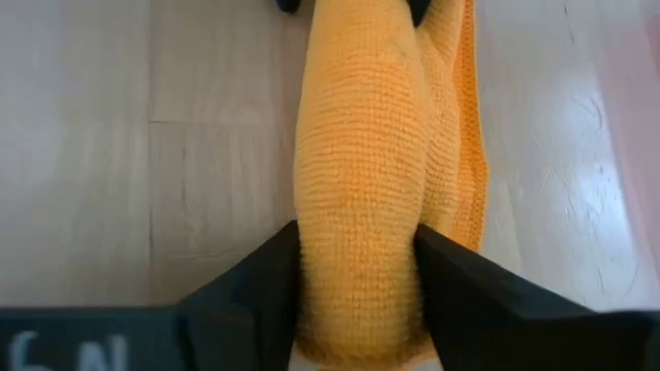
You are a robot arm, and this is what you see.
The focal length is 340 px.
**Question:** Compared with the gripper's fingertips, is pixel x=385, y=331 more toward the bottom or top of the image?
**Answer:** Bottom

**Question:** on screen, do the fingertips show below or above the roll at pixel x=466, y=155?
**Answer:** Below

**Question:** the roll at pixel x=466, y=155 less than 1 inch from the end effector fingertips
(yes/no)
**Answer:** No

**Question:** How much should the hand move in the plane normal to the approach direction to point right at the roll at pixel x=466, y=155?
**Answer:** 4.2 cm to the right, 2.2 cm up

